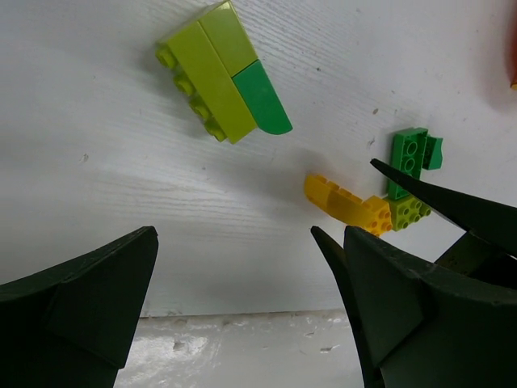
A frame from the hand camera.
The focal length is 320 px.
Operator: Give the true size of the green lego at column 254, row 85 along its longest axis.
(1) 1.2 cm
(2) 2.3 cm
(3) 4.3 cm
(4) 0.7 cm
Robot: (3) 4.3 cm
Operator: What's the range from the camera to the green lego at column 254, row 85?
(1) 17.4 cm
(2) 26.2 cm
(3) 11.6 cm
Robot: (1) 17.4 cm
